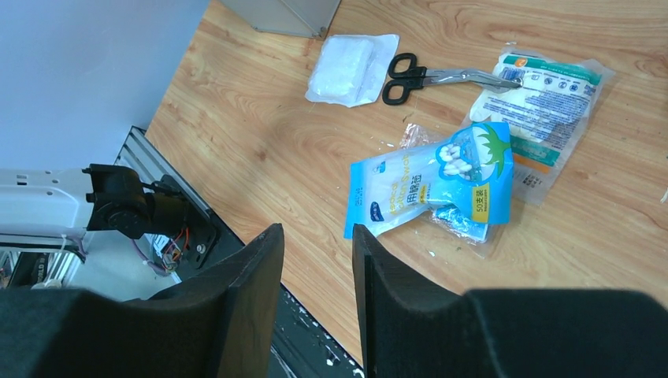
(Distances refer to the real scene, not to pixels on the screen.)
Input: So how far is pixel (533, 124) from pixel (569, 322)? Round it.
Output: 31 centimeters
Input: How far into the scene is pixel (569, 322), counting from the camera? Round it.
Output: 3 centimeters
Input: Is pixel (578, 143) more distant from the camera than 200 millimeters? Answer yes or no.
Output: yes
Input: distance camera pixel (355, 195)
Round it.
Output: 37 centimeters
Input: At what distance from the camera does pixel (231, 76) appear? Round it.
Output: 57 centimeters
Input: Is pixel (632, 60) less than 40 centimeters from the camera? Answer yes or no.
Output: yes
